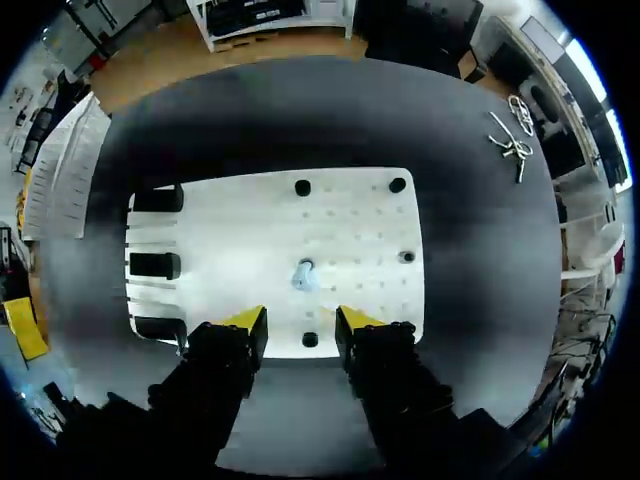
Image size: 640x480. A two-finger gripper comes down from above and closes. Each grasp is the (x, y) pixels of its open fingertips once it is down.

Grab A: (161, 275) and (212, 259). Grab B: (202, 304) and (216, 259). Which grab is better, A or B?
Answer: A

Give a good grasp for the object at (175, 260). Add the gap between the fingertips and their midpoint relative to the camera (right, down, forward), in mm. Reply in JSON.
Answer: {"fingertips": [[176, 286], [192, 244]], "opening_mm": 41, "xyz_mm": [-106, 28, 156]}

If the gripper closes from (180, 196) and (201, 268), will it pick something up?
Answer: No

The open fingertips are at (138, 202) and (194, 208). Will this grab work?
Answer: Yes

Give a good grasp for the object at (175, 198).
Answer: [[161, 225], [167, 182]]

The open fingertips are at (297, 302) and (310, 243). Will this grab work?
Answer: Yes

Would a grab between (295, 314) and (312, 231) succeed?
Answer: Yes

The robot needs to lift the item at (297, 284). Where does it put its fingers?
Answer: [[284, 311], [323, 234]]

